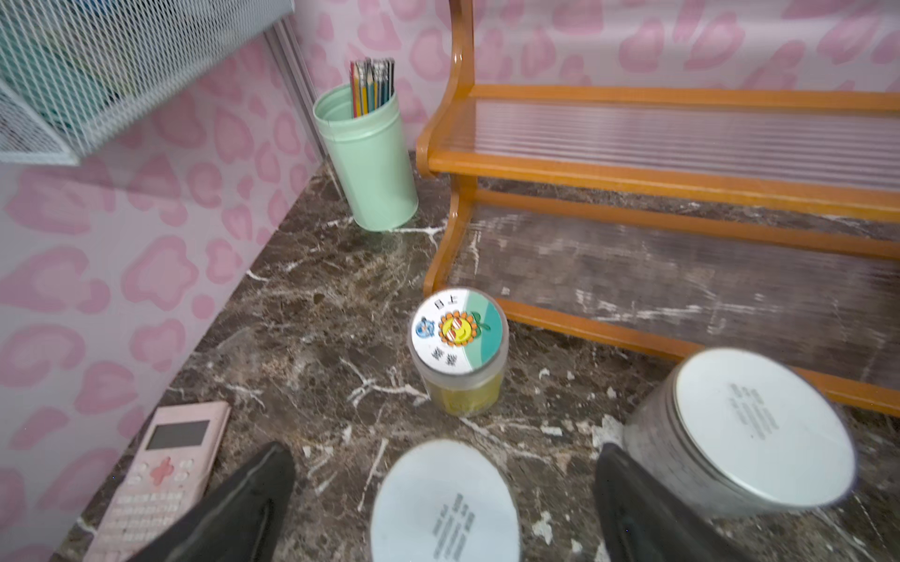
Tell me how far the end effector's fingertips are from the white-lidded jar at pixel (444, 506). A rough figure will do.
roughly 9 cm
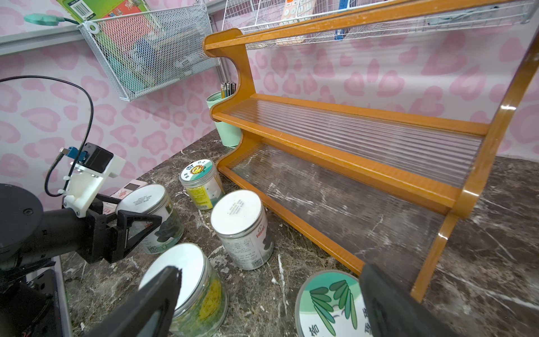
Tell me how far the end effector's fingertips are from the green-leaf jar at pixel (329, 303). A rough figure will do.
roughly 14 cm
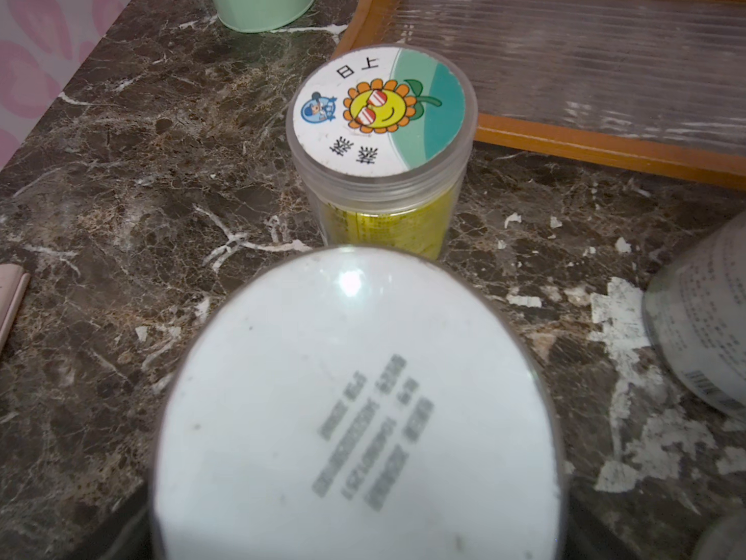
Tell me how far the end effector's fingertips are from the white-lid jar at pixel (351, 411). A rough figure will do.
roughly 4 cm
